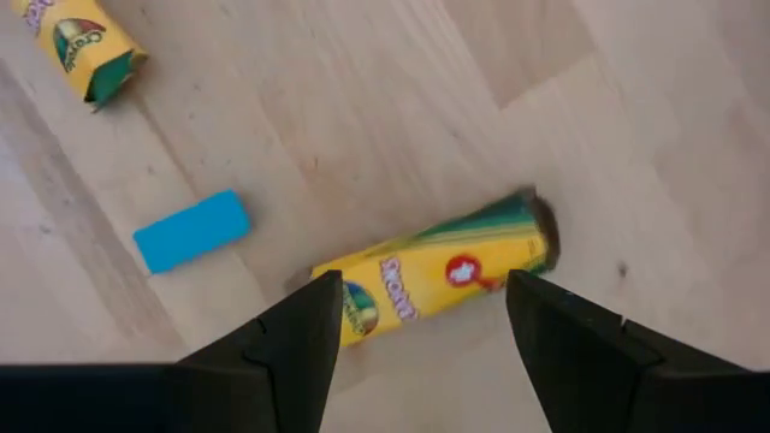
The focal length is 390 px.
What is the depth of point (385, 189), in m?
0.179
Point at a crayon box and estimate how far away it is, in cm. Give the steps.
Location: (439, 279)
Opposite edges: (427, 229), (455, 305)
Apparent span = √((455 − 427)² + (305 − 229)²) = 81 px
Real span ≈ 3.4 cm
Distance = focal length × real span / apparent span = 390 × 3.4 / 81 = 16.4 cm
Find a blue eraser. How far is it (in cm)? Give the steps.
Location: (193, 231)
Opposite edges: (183, 209), (204, 254)
Apparent span = √((204 − 183)² + (254 − 209)²) = 50 px
Real span ≈ 2.2 cm
Distance = focal length × real span / apparent span = 390 × 2.2 / 50 = 17.2 cm
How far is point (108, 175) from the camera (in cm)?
18.7
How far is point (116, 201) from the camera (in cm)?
18.8
